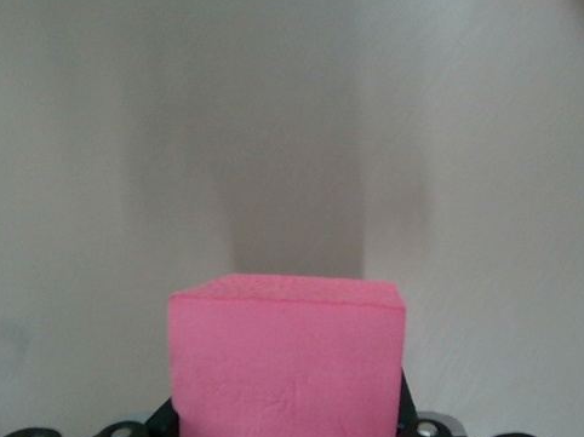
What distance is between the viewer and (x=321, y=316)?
11.2 centimetres

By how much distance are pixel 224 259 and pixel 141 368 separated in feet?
0.245

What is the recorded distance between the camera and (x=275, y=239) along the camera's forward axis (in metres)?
0.234

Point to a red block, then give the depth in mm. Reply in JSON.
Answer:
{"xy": [288, 396], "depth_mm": 115}

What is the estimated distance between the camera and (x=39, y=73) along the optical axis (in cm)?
25.2

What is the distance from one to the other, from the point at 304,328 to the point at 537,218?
15.0 centimetres

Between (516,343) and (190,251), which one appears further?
(190,251)

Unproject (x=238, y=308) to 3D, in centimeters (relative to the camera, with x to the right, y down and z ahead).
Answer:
(-1.3, 2.2, 11.5)

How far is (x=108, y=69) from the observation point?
0.245m

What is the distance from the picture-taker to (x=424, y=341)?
0.731 ft

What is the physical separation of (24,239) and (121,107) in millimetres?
88

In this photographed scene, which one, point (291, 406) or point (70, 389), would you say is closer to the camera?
point (291, 406)

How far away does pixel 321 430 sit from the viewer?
11.5 cm

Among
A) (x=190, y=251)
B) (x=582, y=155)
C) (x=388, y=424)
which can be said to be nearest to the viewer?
(x=388, y=424)

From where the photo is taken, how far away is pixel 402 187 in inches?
8.71

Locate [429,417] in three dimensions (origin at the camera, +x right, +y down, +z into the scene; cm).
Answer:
(6.7, 9.7, 22.2)

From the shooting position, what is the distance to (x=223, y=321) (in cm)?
11.6
